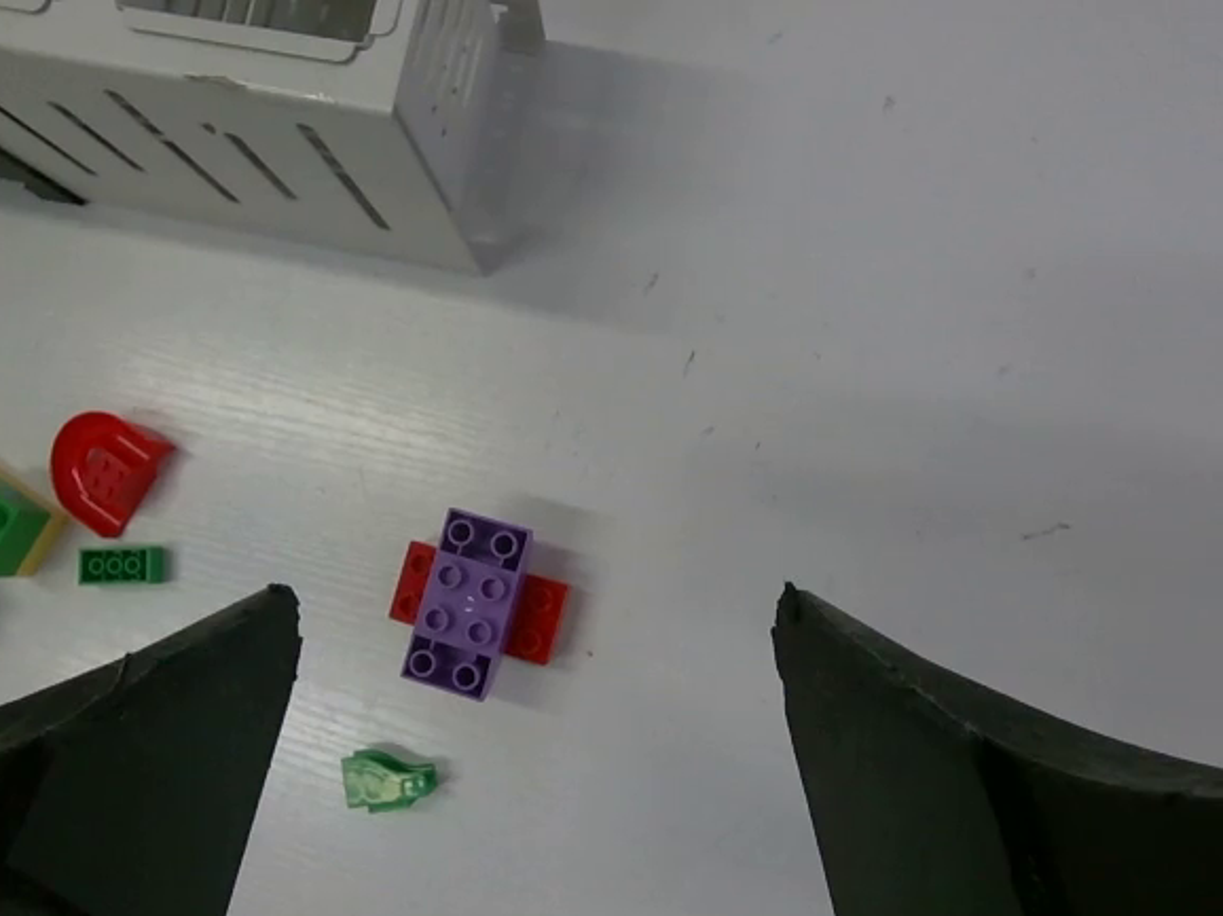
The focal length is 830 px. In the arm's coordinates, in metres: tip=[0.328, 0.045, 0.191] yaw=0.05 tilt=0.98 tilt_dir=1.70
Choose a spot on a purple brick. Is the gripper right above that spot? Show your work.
Purple brick: pixel (441, 665)
Spot straight below the gripper: (606, 596)
Gap right in the picture ≈ -0.056 m
Gap up in the picture ≈ -0.024 m
Picture right, in the arm's axes = (cos(yaw), sin(yaw)) = (cos(0.05), sin(0.05)) = (0.999, 0.050)
Picture up, in the arm's axes = (-sin(yaw), cos(yaw)) = (-0.050, 0.999)
Move = gap right × picture right + gap up × picture up = -0.056 × (0.999, 0.050) + (-0.024) × (-0.050, 0.999) = (-0.055, -0.027) m
New position = tip + move = (0.328, 0.045) + (-0.055, -0.027) = (0.273, 0.018) m
Distance to move = √((-0.055)² + (-0.027)²) = 0.061 m
Lined up (within 0.02 m)? 0.061 ≥ 0.02, so no
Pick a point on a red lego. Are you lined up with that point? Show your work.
Red lego: pixel (106, 460)
Spot straight below the gripper: (606, 596)
Gap right in the picture ≈ -0.204 m
Gap up in the picture ≈ 0.055 m
Picture right, in the arm's axes = (cos(yaw), sin(yaw)) = (cos(0.05), sin(0.05)) = (0.999, 0.050)
Picture up, in the arm's axes = (-sin(yaw), cos(yaw)) = (-0.050, 0.999)
Move = gap right × picture right + gap up × picture up = -0.204 × (0.999, 0.050) + 0.055 × (-0.050, 0.999) = (-0.207, 0.045) m
New position = tip + move = (0.328, 0.045) + (-0.207, 0.045) = (0.121, 0.090) m
Distance to move = √((-0.207)² + 0.045²) = 0.212 m
Lined up (within 0.02 m)? 0.212 ≥ 0.02, so no
